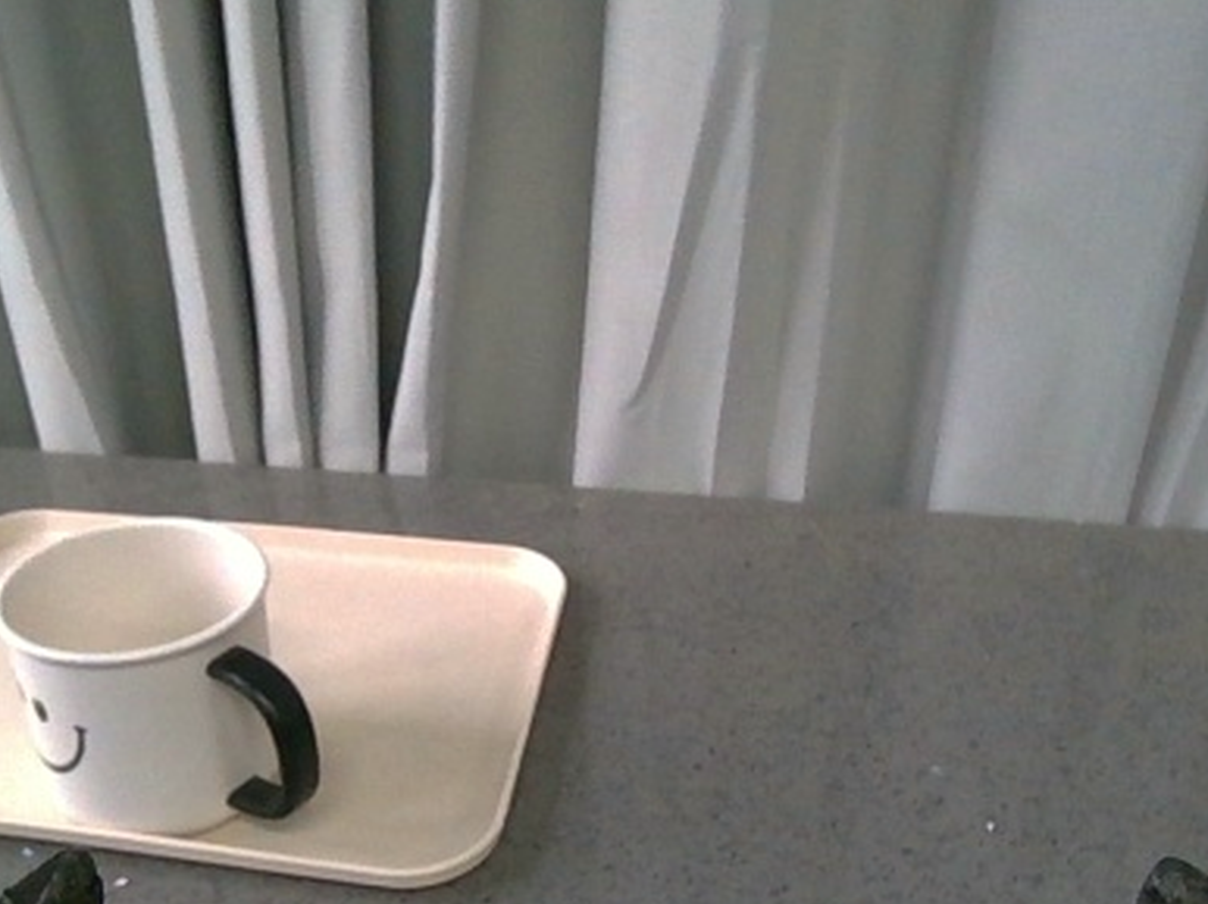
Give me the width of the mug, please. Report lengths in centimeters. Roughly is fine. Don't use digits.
nine centimetres

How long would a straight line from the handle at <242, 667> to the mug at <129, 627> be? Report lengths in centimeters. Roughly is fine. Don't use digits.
nine centimetres

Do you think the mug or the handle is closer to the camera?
the handle

